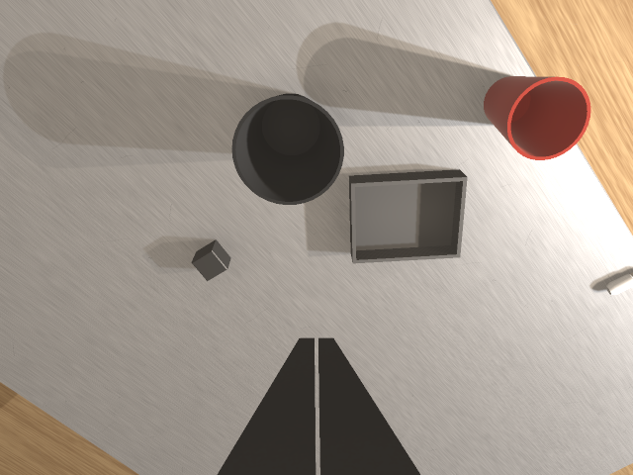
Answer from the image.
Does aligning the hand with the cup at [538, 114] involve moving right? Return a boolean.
true
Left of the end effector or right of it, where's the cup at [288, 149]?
left
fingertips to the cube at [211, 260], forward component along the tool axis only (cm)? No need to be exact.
35 cm
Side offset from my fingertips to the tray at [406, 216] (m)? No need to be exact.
0.10 m to the right
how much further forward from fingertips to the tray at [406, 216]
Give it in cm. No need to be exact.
38 cm
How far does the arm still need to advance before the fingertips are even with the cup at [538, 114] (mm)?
364 mm
